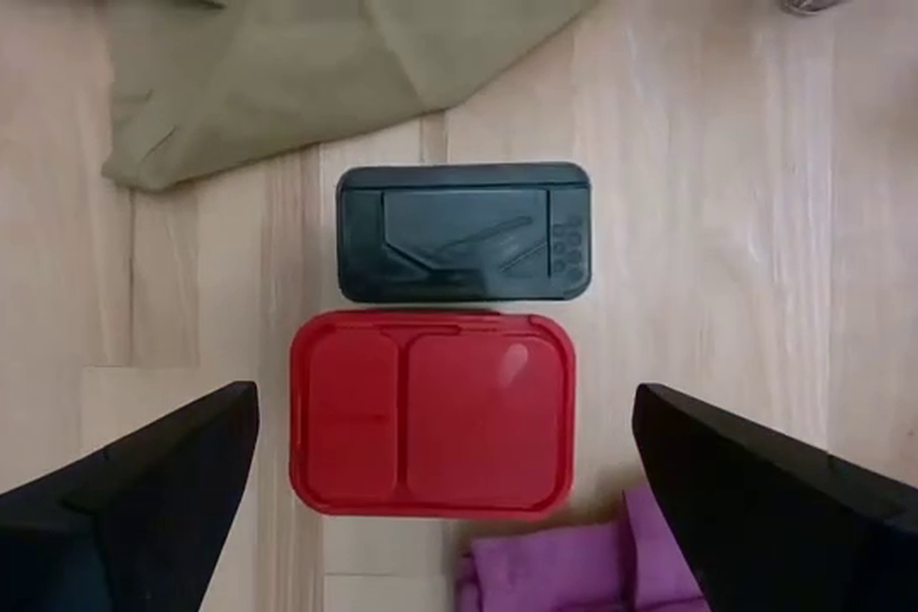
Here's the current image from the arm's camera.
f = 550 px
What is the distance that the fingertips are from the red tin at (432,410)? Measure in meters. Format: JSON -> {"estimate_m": 0.015}
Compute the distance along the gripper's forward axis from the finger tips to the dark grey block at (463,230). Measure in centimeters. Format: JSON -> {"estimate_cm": 2.5}
